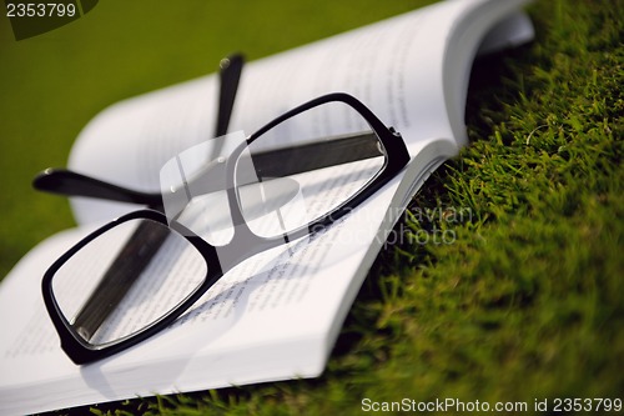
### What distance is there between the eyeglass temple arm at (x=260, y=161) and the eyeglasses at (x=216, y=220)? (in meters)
0.027 meters.

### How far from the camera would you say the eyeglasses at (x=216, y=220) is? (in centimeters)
33.2 centimeters.

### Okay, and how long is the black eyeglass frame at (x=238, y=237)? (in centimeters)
13.0 centimeters.

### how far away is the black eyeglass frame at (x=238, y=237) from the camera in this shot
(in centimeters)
31.3 centimeters.

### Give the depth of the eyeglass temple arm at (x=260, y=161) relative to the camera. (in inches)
13.4 inches.

